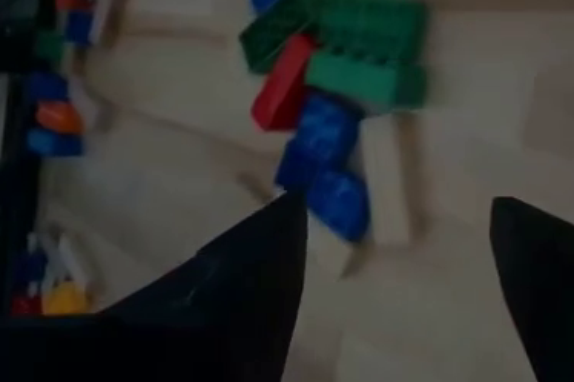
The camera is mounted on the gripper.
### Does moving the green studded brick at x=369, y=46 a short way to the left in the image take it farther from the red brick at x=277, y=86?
no

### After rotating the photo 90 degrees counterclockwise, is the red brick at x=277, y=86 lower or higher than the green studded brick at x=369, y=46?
lower

